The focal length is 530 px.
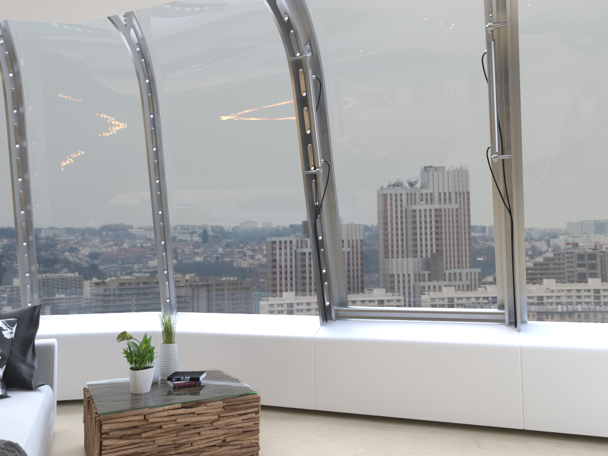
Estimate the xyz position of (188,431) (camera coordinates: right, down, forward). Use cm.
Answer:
(-68, 120, 312)

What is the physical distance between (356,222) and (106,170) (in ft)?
7.83

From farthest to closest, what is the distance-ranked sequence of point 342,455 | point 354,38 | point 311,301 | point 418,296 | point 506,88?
point 311,301
point 418,296
point 354,38
point 506,88
point 342,455

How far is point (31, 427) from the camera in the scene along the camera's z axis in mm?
2718

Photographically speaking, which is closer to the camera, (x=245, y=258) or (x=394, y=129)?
(x=394, y=129)

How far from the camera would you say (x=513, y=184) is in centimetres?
365

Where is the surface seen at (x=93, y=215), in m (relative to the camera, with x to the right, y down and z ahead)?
(-1.99, -0.12, 4.99)

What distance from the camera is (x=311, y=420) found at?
162 inches

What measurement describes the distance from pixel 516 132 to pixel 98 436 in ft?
11.1

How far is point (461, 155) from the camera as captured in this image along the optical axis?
4.03 metres

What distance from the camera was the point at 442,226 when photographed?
421cm

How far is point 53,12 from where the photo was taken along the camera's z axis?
346 centimetres

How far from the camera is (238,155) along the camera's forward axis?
4682 mm

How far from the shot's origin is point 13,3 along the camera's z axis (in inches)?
131

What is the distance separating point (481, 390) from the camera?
376 centimetres

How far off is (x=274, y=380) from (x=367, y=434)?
929 millimetres

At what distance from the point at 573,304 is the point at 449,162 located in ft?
4.68

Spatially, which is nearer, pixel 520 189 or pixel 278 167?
pixel 520 189

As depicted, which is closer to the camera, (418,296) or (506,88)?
(506,88)

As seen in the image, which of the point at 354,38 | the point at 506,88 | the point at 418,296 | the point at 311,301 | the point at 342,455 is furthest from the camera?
the point at 311,301

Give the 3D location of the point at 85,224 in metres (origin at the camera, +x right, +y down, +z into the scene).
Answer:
(-2.07, -0.04, 4.99)

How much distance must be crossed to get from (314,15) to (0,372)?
10.7 feet

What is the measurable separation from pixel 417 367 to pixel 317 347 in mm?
793
